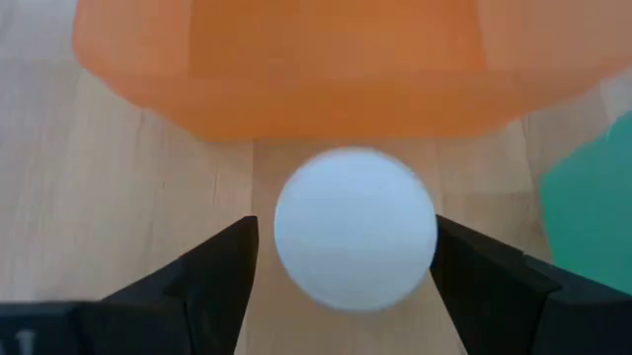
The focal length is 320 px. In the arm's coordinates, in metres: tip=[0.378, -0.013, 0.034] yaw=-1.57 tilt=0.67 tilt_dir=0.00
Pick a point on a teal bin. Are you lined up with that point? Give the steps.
Teal bin: pixel (592, 206)
Where the gripper would land, going straight down: (347, 231)
Offset right in the picture ~ 0.102 m
Offset up in the picture ~ 0.013 m
Picture right, in the arm's axes = (cos(yaw), sin(yaw)) = (cos(-1.57), sin(-1.57)) = (0.001, -1.000)
Picture up, in the arm's axes = (-sin(yaw), cos(yaw)) = (1.000, 0.001)
Move = offset right * picture right + offset up * picture up = 0.102 * (0.001, -1.000) + 0.013 * (1.000, 0.001) = (0.013, -0.102) m
New position = tip + move = (0.378, -0.013) + (0.013, -0.102) = (0.391, -0.115) m
Length of the move = sqrt(0.013**2 + (-0.102)**2) = 0.103 m
Lined up (within 0.02 m)? 0.103 >= 0.02, so no
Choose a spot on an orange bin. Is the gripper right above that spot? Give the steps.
Orange bin: pixel (295, 68)
Where the gripper would land, going straight down: (347, 231)
Offset right in the picture ~ -0.022 m
Offset up in the picture ~ 0.093 m
Picture right, in the arm's axes = (cos(yaw), sin(yaw)) = (cos(-1.57), sin(-1.57)) = (0.001, -1.000)
Picture up, in the arm's axes = (-sin(yaw), cos(yaw)) = (1.000, 0.001)
Move = offset right * picture right + offset up * picture up = -0.022 * (0.001, -1.000) + 0.093 * (1.000, 0.001) = (0.093, 0.022) m
New position = tip + move = (0.378, -0.013) + (0.093, 0.022) = (0.471, 0.009) m
Length of the move = sqrt(0.093**2 + 0.022**2) = 0.096 m
Lined up (within 0.02 m)? 0.096 >= 0.02, so no
